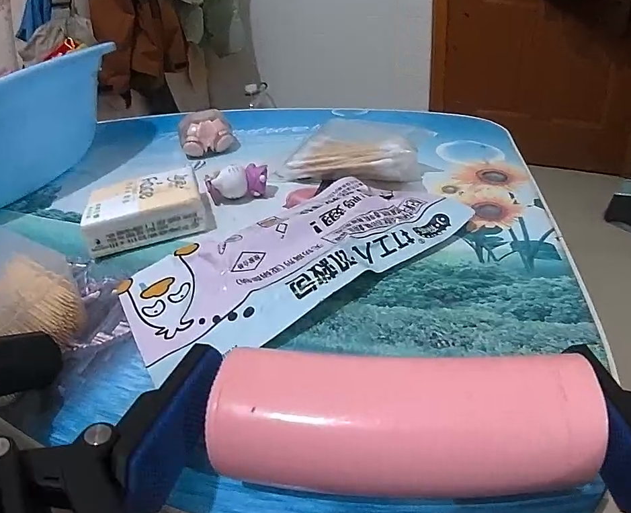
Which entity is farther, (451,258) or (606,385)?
(451,258)

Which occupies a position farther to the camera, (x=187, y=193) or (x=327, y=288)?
(x=187, y=193)

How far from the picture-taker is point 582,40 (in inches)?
41.40

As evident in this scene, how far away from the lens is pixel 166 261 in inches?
6.30

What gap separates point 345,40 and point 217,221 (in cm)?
140.0

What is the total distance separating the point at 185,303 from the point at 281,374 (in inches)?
2.70

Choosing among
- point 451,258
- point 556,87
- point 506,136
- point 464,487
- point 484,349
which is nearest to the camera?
point 464,487

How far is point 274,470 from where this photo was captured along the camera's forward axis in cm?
7.5

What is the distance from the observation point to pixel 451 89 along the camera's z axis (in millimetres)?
1336

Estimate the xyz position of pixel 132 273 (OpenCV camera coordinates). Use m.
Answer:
(-0.079, 0.008, 0.163)

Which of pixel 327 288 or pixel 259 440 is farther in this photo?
pixel 327 288

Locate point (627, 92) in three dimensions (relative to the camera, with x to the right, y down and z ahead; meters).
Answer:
(1.114, -0.594, 1.083)

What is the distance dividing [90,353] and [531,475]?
0.135m

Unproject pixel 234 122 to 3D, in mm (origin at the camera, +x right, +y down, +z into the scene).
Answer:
(-73, -114, 339)

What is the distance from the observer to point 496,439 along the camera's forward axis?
0.067 m

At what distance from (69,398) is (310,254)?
100mm

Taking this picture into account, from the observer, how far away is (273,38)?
1423mm

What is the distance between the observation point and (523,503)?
0.072 meters

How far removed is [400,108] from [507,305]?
146.5cm

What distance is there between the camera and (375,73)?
1.401 meters

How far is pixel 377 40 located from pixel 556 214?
34.34 inches

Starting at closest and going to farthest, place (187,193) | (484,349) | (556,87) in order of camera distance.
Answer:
(484,349) < (187,193) < (556,87)

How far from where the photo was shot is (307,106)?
1559mm
